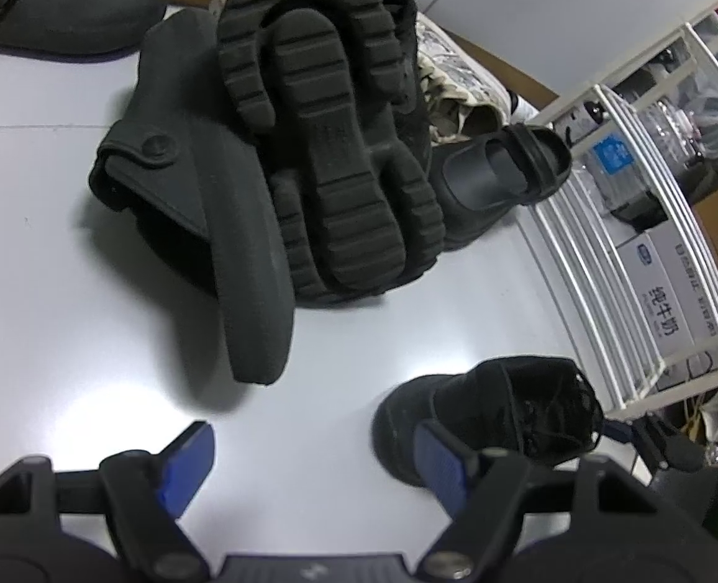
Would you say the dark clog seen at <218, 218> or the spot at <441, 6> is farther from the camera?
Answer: The spot at <441, 6>
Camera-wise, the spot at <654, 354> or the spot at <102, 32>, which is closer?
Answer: The spot at <102, 32>
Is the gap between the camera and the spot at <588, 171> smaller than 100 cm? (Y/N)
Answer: Y
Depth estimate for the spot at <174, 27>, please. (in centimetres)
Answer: 27.4 cm
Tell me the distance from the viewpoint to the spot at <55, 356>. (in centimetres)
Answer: 23.9 cm
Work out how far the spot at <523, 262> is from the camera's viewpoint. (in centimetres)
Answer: 59.1 cm
